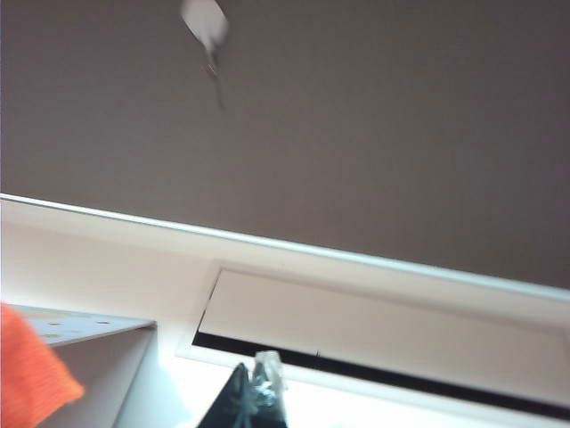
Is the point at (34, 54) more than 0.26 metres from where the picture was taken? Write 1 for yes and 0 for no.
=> 1
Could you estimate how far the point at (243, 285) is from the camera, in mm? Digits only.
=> 440
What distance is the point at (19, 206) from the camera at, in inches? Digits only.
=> 19.8
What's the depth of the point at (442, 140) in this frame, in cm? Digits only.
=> 33.8
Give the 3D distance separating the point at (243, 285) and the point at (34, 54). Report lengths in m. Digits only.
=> 0.286
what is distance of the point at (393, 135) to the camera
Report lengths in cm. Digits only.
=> 34.1
